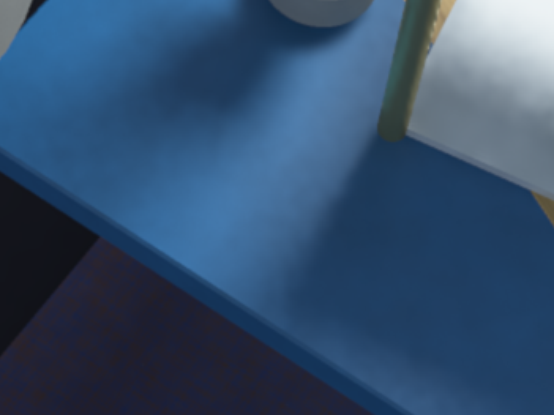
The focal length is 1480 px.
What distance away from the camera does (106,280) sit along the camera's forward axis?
171.8 centimetres

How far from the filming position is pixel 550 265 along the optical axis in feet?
2.606

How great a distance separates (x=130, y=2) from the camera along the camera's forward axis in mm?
855

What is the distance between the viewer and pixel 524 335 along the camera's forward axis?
2.543 feet

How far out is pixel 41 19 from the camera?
0.846 meters
